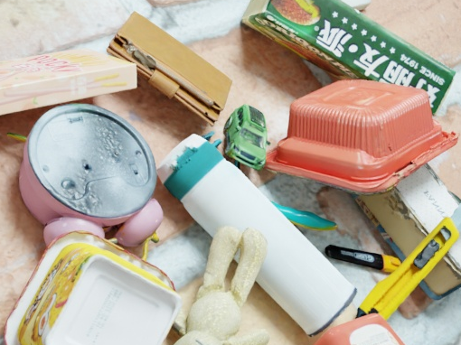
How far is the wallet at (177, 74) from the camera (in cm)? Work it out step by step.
Opposite edges: (118, 30), (224, 106)
True size parallel to the image plane ≈ 13.6 cm
Apparent size = √((224 - 118)² + (106 - 30)²) = 130 px
Focal length ≈ 830 px
Distance from the camera = focal length × true size / apparent size = 830 × 13.6 / 130 = 86.8 cm
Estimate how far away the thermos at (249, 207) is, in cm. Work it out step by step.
Opposite edges: (175, 146), (346, 319)
True size parallel to the image plane ≈ 23.7 cm
Apparent size = √((346 - 175)² + (319 - 146)²) = 243 px
Distance from the camera = focal length × true size / apparent size = 830 × 23.7 / 243 = 81.0 cm
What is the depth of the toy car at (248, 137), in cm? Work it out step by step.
Opposite edges: (246, 104), (246, 167)
True size parallel to the image plane ≈ 6.6 cm
Apparent size = 167 - 104 = 63 px
Distance from the camera = focal length × true size / apparent size = 830 × 6.6 / 63 = 87.0 cm
